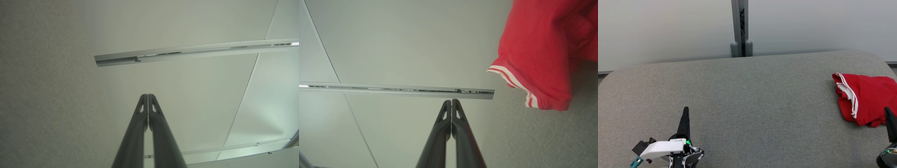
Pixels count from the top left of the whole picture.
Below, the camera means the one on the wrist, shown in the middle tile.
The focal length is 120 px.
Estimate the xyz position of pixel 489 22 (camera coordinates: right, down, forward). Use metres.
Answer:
(0.197, -0.295, 0.608)

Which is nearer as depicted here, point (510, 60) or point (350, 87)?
point (510, 60)

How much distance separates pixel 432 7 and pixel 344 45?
0.542 m

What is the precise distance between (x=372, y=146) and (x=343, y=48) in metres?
0.801

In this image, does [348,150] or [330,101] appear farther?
[348,150]

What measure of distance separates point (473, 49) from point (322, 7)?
80.9 centimetres

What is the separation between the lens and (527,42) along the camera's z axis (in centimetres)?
15.0

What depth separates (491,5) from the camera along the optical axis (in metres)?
0.578

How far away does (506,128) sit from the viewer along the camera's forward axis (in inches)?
12.04

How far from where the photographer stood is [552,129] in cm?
16.8

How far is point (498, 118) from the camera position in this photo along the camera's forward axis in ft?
1.228

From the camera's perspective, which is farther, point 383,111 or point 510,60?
point 383,111

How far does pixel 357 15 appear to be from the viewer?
0.633 m

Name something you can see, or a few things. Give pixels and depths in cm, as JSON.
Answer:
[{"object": "garment", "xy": [543, 47], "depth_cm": 12.3}]

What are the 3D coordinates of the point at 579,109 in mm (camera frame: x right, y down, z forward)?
(152, 30, 134)

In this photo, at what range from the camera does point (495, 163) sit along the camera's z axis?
362 mm

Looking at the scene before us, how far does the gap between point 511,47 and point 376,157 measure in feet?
4.482

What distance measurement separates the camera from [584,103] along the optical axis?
0.129 m
